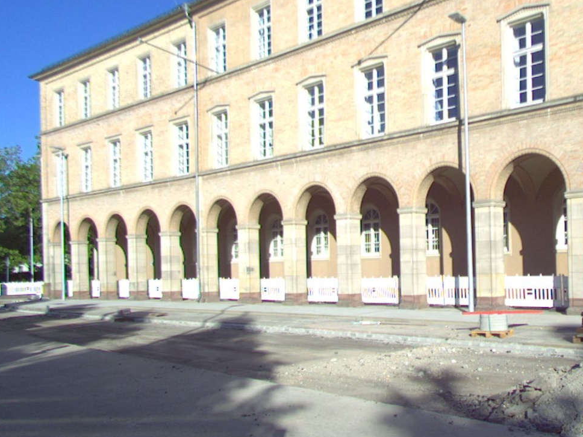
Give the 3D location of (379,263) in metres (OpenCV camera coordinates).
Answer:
(3.70, 1.82, 25.08)

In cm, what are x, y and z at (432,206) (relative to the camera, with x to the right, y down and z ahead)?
(563, -51, 2371)

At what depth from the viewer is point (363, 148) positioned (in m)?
21.8

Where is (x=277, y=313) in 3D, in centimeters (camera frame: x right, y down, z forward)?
(-48, 331, 2167)

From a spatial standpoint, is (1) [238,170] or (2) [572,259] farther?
(1) [238,170]

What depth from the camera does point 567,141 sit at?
15865 millimetres

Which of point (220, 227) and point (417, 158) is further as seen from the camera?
point (220, 227)

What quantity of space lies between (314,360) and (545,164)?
1201 centimetres

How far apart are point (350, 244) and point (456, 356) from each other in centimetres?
1101

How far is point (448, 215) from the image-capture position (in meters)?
22.6

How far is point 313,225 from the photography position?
2854 centimetres

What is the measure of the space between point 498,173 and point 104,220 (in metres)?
24.5

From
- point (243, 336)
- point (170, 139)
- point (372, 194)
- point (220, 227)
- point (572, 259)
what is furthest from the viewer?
point (220, 227)

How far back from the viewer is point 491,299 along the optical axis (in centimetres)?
1752

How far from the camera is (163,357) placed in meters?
12.9

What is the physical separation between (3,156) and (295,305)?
4258 cm

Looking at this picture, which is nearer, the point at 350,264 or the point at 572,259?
the point at 572,259

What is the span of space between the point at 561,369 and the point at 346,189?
545 inches

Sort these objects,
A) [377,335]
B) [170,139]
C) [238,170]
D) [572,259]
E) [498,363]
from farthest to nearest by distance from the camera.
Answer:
[170,139], [238,170], [572,259], [377,335], [498,363]

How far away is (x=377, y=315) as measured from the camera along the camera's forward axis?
1863 centimetres

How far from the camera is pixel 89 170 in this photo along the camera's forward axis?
37714 mm

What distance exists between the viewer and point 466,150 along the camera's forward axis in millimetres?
18524

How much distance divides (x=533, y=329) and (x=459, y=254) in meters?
8.49
